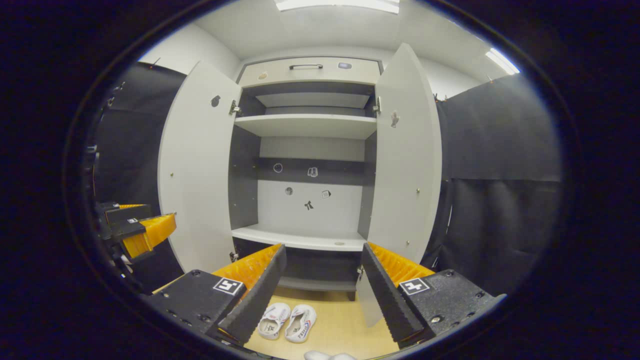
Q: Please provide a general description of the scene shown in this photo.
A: A pale cabinet stands with both of its doors open, revealing shelves and a back panel bearing several small decorations. A pair of light-coloured shoes rests on the floor in front of it, and dark material covers the areas on either side. Black and orange gripper fingers extend into the view from the lower edges.
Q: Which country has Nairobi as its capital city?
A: Kenya
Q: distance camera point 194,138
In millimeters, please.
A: approximately 275 mm
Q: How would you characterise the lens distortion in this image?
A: The image has strong fisheye distortion, with a rounded view surrounded by a dark border.
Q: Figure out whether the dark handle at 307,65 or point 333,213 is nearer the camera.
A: the dark handle at 307,65
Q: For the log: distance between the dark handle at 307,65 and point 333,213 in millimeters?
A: approximately 705 mm
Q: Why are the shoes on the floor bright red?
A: The shoes on the floor are not red; they are white or very pale.
